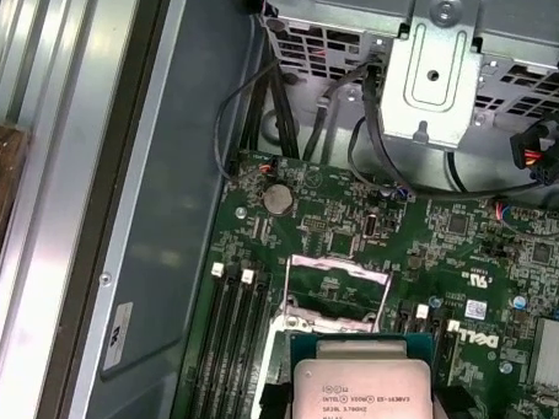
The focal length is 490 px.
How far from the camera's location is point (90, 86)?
38.9cm

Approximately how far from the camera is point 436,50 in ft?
0.818

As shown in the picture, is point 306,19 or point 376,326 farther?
point 376,326

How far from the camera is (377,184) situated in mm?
326

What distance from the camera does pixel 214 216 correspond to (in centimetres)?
34.2

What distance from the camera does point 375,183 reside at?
32.7 centimetres

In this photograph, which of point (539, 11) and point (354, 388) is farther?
point (539, 11)

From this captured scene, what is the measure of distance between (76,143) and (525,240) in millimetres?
337

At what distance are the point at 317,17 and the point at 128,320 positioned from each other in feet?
0.603

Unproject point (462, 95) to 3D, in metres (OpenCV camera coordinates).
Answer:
(0.096, -0.060, 0.246)

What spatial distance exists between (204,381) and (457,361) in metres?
0.170

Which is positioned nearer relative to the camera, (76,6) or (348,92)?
(348,92)

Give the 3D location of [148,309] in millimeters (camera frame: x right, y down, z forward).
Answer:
(-68, 52, 260)

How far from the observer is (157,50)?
19.8cm

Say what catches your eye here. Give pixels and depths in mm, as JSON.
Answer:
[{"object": "green motherboard", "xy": [479, 262], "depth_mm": 316}, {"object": "perforated metal drive cage", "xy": [441, 15], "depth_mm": 251}]

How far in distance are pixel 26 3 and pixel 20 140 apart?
116 mm

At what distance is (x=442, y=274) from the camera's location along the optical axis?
0.319 metres

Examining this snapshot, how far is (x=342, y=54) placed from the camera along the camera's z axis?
296mm
